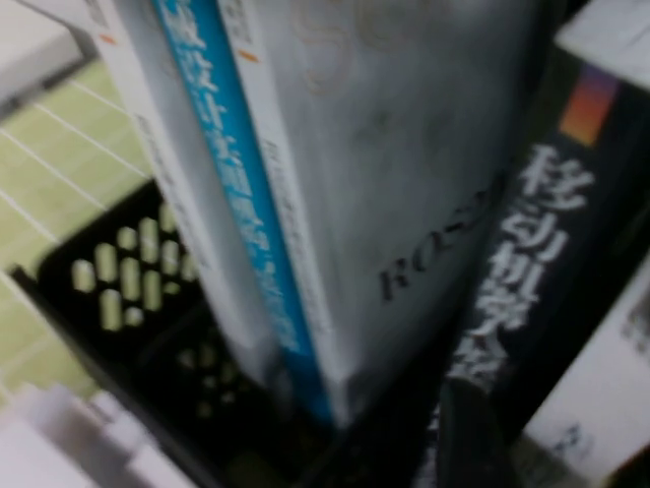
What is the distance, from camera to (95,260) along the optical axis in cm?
33.4

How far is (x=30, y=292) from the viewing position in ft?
0.96

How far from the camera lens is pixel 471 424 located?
9.3 centimetres

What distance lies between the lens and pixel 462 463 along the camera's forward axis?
3.25 inches
